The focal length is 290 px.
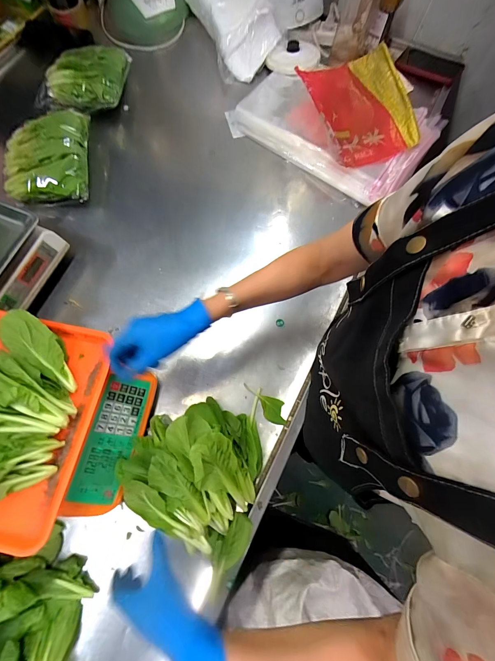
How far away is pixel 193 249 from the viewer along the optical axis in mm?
639

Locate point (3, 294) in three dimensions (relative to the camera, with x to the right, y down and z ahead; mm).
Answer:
(-440, -66, 529)

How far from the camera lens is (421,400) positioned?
0.21 metres

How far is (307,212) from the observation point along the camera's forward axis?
69.3 centimetres

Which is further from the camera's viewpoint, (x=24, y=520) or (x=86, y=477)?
(x=86, y=477)

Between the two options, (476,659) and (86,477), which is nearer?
(476,659)

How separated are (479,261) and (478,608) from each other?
0.739ft

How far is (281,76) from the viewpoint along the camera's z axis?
0.80 m

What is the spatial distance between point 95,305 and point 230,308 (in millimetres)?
360

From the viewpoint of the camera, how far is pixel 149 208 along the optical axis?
64.4 centimetres

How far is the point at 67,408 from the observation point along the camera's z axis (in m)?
0.42

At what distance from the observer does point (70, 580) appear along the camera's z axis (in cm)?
45.7

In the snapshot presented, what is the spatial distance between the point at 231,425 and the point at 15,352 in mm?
355

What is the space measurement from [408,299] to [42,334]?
1.596ft

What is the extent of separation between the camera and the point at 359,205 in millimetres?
671

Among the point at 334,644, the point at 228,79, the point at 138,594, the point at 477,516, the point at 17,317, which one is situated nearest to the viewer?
the point at 477,516

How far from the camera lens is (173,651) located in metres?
0.30

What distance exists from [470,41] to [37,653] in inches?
60.15

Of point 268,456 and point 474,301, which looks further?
point 268,456

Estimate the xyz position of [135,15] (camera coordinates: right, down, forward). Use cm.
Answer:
(-35.1, -98.4, 91.3)

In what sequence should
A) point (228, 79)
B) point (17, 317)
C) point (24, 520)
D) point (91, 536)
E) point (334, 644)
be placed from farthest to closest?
point (228, 79)
point (91, 536)
point (17, 317)
point (24, 520)
point (334, 644)

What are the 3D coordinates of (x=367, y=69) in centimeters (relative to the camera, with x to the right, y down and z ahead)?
(29.2, -63.5, 71.0)

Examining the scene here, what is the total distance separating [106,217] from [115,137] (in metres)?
0.29
